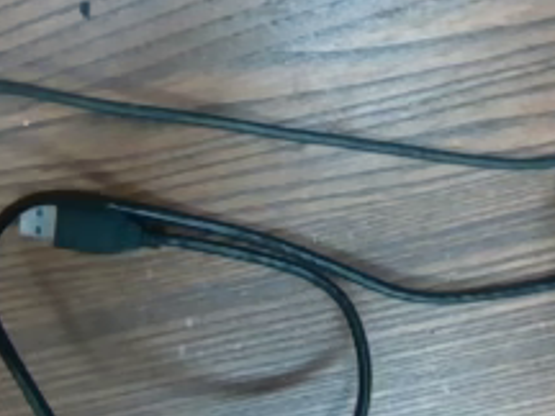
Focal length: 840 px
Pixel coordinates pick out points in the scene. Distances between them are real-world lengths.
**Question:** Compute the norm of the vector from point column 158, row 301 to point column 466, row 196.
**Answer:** approx. 11.5 cm

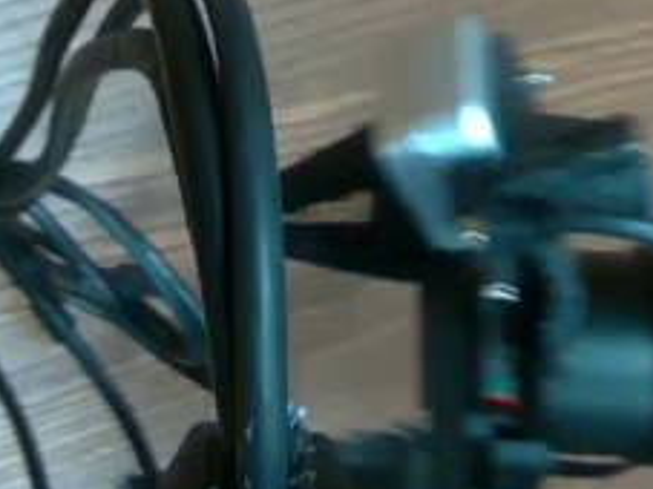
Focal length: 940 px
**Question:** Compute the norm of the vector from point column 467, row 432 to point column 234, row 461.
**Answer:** approx. 15.4 cm

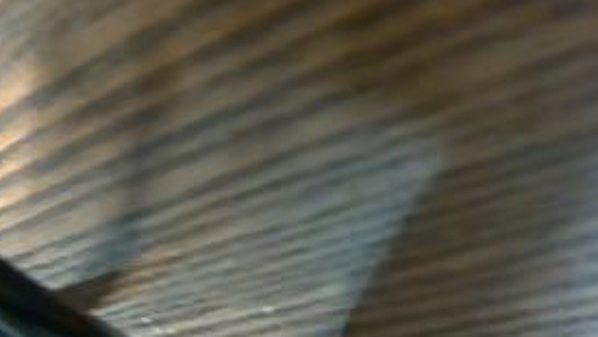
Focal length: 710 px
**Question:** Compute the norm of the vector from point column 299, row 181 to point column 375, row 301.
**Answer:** approx. 2.0 cm

